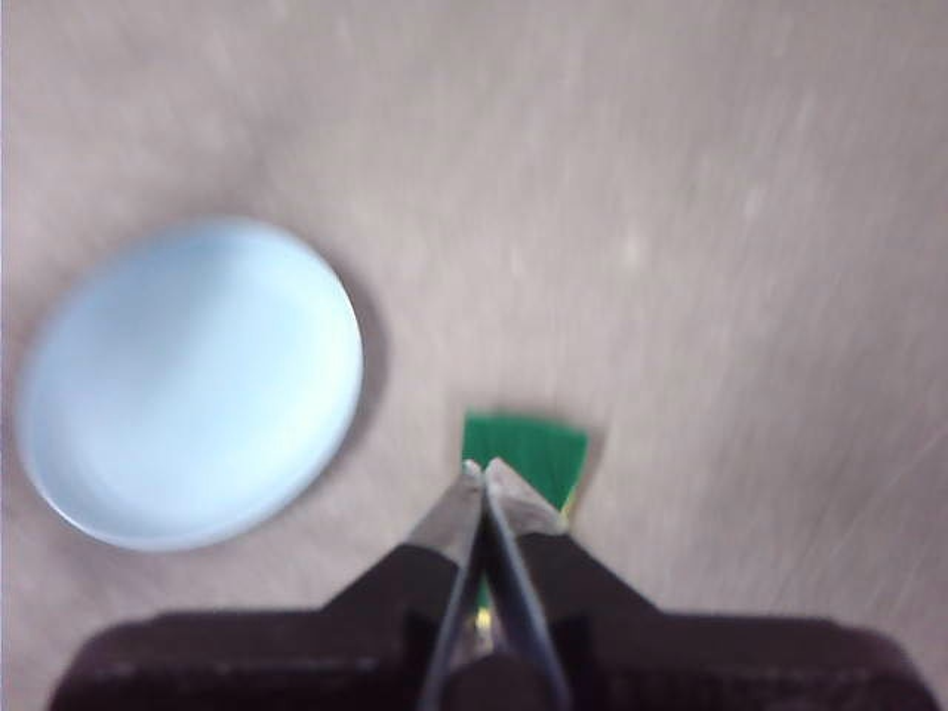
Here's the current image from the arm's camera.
Q1. From this photo, how wide is the plate? In cm, please.
A1. 20.0 centimetres

Q2. In this image, which is closer: the sponge or the plate?
A2. the sponge

